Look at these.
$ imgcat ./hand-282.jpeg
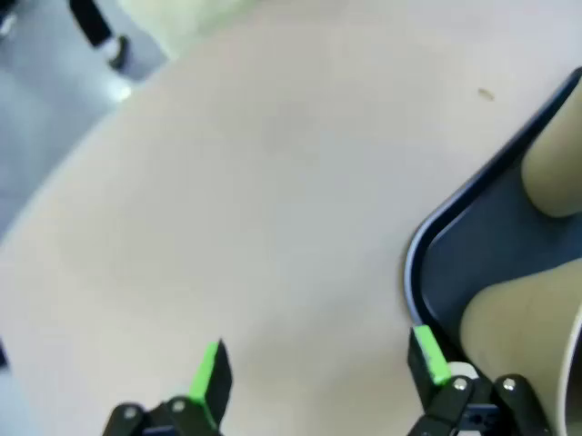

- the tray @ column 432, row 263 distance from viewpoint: 8.8 inches
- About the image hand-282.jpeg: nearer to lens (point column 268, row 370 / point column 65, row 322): point column 268, row 370
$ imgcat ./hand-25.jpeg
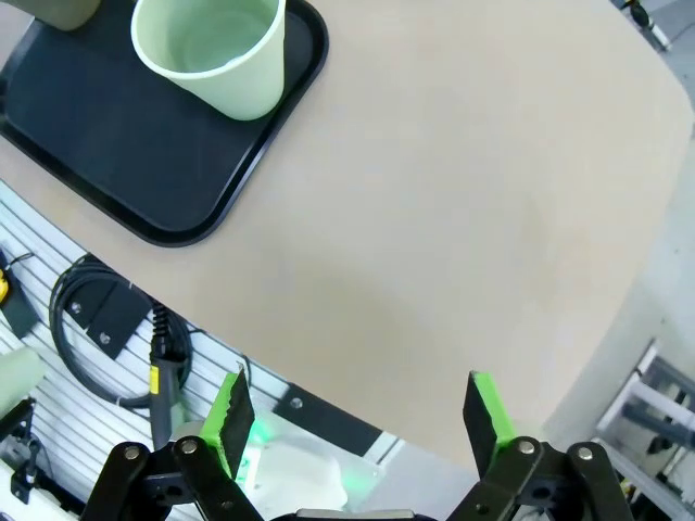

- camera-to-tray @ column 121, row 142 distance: 12.7 inches
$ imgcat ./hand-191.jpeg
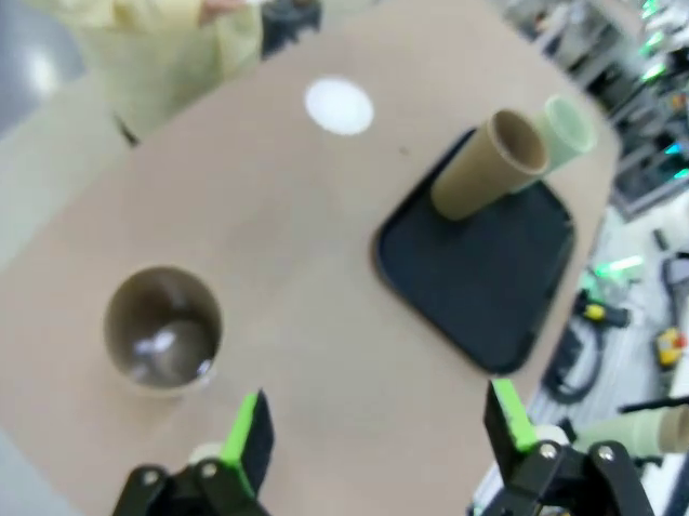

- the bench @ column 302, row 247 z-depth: 17.7 inches
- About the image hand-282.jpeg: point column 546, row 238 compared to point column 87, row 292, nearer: point column 546, row 238
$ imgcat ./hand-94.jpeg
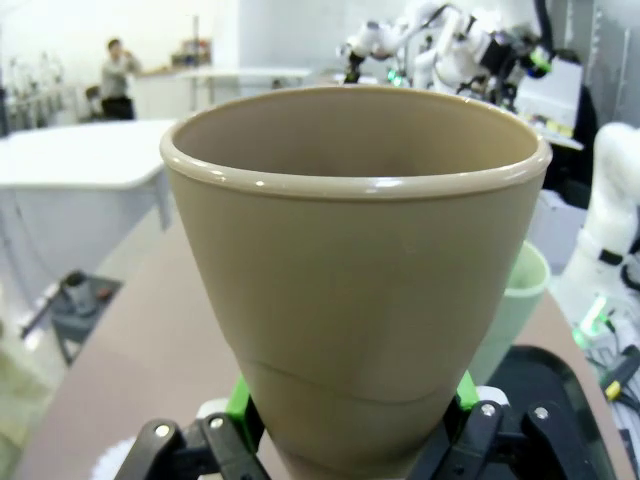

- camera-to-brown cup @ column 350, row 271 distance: 2.1 inches
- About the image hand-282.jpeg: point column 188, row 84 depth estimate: 11.7 inches
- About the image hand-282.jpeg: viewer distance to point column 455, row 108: 9.5 inches
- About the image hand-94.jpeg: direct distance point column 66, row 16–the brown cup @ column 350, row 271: 214.1 inches
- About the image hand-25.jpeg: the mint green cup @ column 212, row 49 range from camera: 10.3 inches
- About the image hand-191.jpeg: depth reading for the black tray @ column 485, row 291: 19.9 inches
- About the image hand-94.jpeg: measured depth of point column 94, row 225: 80.1 inches
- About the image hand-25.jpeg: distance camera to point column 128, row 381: 20.0 inches
